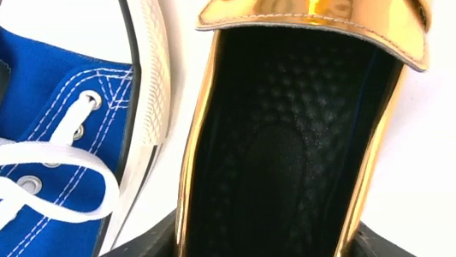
What distance along the pointing axis separates the jaws from the blue canvas sneaker?
=> 51 mm
Measure the sideways offset of the blue canvas sneaker from the jaws.
=> left 83 mm
